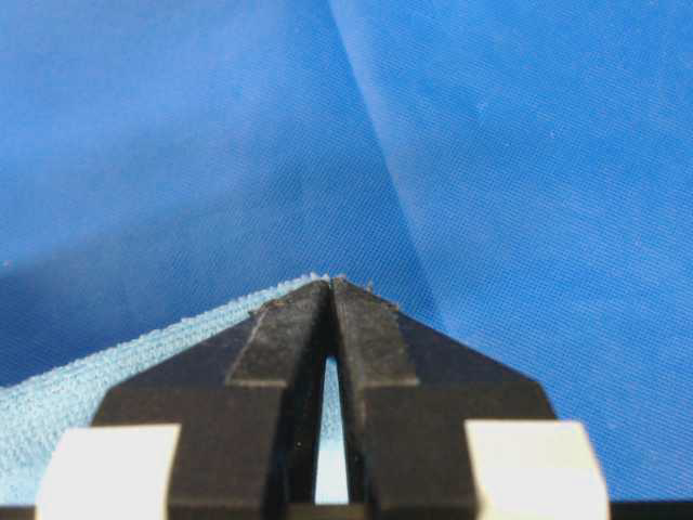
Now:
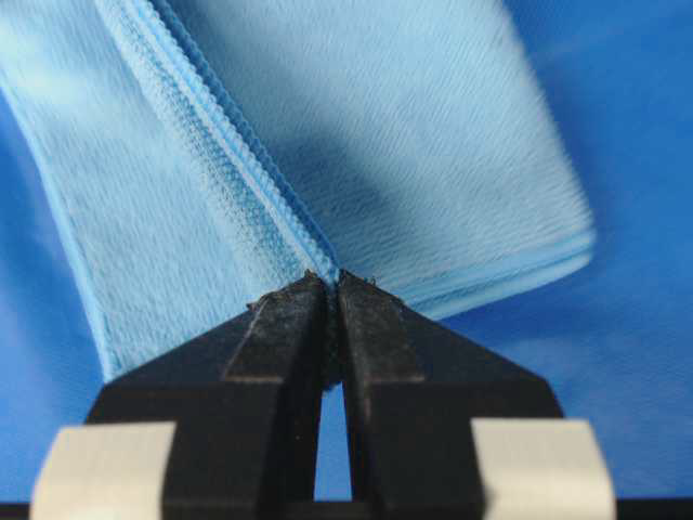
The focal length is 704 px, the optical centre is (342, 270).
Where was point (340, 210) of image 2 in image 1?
out of view
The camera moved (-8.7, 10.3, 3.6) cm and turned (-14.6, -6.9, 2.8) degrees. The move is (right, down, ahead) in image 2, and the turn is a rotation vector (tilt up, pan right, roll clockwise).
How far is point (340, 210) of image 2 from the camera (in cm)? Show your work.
Match in image 1: out of view, so can't triangulate
Depth ≈ 18.8 cm
